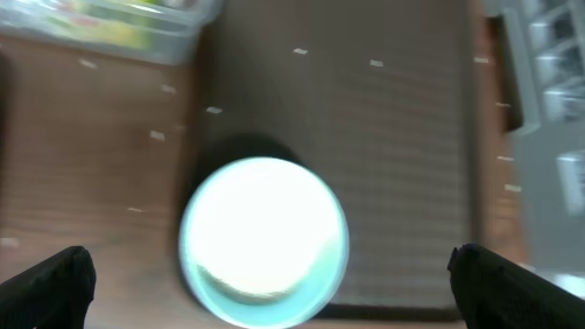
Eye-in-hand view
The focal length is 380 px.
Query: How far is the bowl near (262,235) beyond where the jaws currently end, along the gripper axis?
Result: 6.6 inches
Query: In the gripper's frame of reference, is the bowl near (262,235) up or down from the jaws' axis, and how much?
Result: down 5.5 inches
